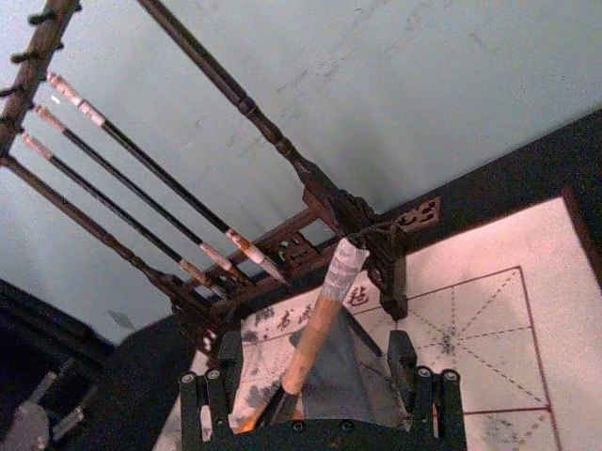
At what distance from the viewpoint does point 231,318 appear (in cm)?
48.6

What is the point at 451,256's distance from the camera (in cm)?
31.0

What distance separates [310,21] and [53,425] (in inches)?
19.04

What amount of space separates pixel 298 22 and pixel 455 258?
245 millimetres

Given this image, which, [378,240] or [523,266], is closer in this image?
[523,266]

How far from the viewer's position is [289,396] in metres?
0.236

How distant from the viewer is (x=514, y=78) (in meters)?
0.309

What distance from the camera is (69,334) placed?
89.6cm

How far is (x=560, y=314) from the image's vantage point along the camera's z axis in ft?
0.709

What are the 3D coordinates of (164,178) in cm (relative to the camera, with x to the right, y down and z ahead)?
(-11.5, -4.0, 31.5)

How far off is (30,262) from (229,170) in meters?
0.585

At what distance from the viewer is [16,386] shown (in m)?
0.822

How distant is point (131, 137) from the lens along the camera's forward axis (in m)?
0.464

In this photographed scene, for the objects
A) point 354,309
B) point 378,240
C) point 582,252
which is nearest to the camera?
point 582,252

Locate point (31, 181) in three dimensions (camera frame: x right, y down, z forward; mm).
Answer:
(-273, -45, 375)

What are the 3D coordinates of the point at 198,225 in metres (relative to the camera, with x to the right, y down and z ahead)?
(-0.146, 0.000, 0.542)

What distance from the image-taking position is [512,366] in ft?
0.708

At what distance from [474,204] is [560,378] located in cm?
17.4

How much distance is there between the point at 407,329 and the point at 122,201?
0.450 m

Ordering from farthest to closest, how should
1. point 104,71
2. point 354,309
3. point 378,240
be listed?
point 104,71 > point 354,309 > point 378,240

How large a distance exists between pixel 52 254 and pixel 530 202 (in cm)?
80.0

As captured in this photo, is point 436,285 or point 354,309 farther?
point 354,309

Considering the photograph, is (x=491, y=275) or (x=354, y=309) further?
(x=354, y=309)
